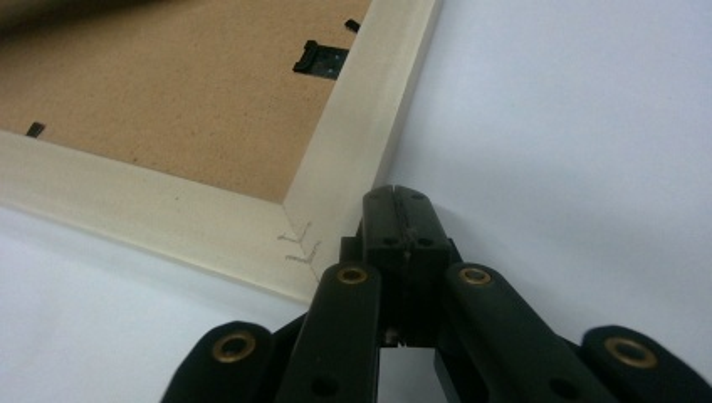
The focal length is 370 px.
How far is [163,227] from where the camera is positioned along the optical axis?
12.1cm

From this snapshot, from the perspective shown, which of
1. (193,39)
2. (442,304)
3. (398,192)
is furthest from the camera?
(193,39)

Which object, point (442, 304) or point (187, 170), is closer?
point (442, 304)

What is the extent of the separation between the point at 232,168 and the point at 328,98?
0.159 feet

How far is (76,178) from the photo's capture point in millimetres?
140

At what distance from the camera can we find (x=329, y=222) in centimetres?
11.6

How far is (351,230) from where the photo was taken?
0.359 ft

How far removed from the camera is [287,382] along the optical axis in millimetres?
49

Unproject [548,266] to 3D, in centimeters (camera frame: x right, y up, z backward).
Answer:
(6.4, -2.1, -11.9)

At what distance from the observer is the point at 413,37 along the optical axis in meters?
0.156

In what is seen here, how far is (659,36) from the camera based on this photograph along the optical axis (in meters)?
0.151

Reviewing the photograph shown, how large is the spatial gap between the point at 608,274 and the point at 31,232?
202 mm

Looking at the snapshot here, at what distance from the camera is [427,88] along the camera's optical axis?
0.150 m

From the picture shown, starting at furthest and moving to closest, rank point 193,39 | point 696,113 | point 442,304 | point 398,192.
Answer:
point 193,39
point 696,113
point 398,192
point 442,304

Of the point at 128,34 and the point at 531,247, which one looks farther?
the point at 128,34

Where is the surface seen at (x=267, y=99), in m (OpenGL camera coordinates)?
(-0.038, 0.045, -0.160)

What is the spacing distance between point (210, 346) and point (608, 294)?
4.62 inches

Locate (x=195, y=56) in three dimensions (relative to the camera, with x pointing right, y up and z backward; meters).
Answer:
(-0.076, 0.070, -0.174)

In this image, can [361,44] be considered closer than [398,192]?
No

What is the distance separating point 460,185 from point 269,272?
7.5 cm

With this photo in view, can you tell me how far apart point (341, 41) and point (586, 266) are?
13.4 centimetres

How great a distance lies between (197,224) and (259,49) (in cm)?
9.4

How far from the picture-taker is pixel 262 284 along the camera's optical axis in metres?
0.103
